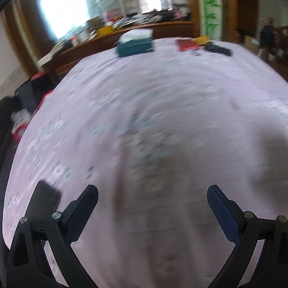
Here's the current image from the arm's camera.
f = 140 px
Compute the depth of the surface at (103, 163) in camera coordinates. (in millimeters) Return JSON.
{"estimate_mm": 203}
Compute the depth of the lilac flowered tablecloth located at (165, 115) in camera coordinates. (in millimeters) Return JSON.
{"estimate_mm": 233}
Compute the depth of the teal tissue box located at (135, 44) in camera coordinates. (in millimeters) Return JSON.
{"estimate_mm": 414}
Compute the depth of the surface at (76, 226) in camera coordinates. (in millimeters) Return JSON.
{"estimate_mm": 68}
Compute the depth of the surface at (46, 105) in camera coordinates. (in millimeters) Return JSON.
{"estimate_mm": 373}
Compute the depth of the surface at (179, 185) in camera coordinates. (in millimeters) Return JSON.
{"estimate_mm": 162}
